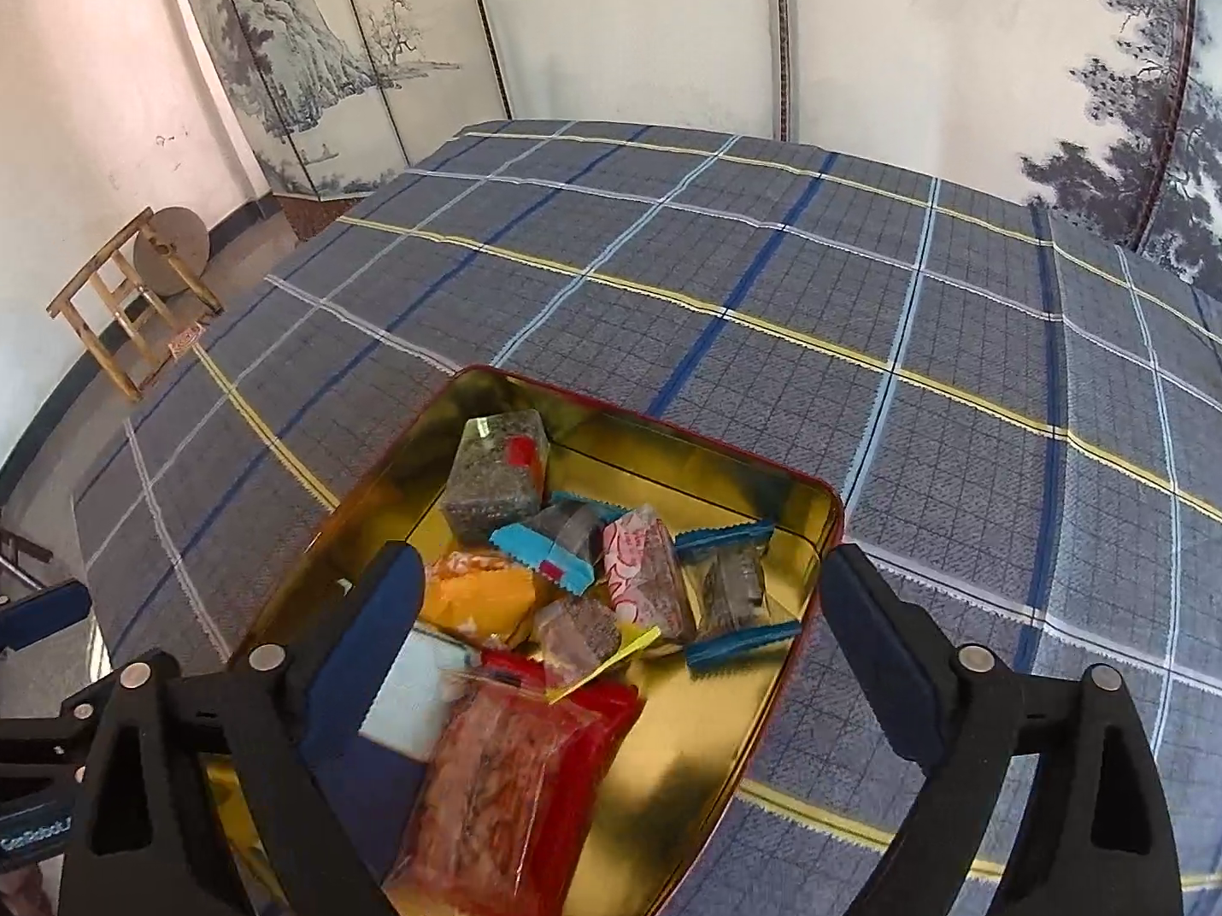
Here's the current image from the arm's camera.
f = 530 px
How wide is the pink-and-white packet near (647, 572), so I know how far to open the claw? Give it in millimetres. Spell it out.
twenty-six millimetres

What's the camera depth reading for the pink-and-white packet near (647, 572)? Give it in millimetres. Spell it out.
one hundred seventy-six millimetres

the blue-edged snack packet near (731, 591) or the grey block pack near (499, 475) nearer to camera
the blue-edged snack packet

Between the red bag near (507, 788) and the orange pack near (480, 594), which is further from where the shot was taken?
the orange pack

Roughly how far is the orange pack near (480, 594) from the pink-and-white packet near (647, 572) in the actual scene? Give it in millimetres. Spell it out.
sixty-one millimetres

